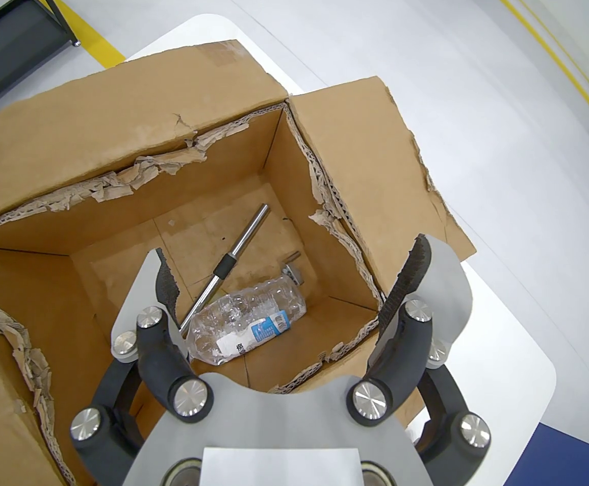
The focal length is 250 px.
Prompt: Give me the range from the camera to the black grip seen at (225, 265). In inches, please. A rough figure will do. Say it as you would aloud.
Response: thirteen inches

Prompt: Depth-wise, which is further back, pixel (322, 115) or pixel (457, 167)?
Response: pixel (457, 167)

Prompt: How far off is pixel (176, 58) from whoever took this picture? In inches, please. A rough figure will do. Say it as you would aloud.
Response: nine inches

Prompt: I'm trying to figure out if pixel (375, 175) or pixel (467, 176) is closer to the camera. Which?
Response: pixel (375, 175)

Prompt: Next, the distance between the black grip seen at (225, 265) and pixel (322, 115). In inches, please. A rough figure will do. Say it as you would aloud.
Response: nine inches

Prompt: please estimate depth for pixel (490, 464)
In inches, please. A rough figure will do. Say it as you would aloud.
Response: sixteen inches

